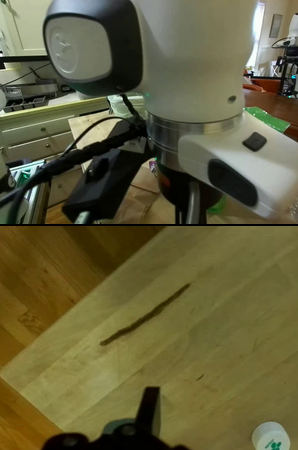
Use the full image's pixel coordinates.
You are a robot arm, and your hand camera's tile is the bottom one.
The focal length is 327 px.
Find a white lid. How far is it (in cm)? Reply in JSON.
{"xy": [271, 441], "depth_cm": 27.7}
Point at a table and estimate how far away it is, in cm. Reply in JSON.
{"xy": [209, 348], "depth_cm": 25.9}
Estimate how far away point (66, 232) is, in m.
1.059
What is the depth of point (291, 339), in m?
0.261
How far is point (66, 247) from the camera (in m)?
1.073
